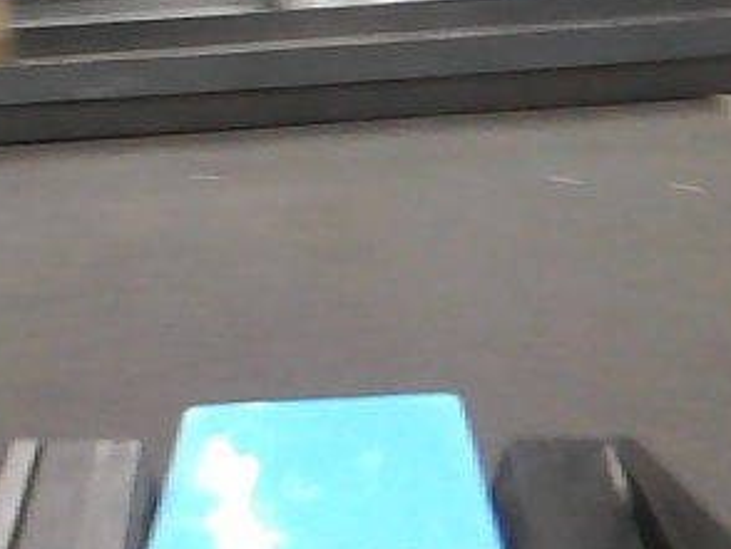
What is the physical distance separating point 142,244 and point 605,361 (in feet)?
1.171

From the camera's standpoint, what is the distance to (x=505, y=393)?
0.716 meters

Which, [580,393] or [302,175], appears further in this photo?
[302,175]

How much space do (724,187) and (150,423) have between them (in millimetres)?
491

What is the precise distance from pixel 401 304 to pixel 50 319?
0.763ft

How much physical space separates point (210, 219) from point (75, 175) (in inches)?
6.47

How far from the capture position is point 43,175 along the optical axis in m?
1.043

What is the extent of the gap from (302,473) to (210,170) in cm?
94.4

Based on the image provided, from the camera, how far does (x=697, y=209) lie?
0.921 metres

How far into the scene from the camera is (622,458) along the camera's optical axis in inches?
4.20

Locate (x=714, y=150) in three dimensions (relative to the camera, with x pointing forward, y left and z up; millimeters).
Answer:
(1014, -283, 102)

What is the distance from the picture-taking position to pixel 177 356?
769mm

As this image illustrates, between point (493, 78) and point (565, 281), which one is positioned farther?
point (493, 78)

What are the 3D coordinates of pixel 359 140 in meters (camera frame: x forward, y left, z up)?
(1.070, 0.005, 0.117)

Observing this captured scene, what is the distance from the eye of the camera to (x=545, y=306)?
801 mm

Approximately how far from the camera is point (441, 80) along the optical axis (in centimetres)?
109.4

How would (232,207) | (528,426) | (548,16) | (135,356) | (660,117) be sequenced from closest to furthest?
1. (528,426)
2. (135,356)
3. (232,207)
4. (660,117)
5. (548,16)

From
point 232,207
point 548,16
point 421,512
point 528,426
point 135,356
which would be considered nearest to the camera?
point 421,512

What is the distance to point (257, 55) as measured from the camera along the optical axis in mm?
1070

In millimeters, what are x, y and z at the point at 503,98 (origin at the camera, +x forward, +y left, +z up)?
(1107, -124, 159)

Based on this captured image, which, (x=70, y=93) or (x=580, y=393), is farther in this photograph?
(x=70, y=93)

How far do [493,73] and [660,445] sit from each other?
505 mm

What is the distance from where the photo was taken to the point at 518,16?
1.308m
